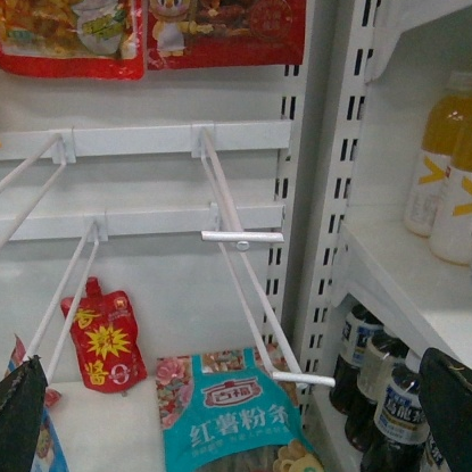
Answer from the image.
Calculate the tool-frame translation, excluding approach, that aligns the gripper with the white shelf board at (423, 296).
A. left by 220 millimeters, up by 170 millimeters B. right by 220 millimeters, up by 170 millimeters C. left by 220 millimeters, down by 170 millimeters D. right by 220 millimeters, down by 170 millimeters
D.
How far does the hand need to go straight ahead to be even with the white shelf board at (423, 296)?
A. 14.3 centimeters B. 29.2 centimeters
B.
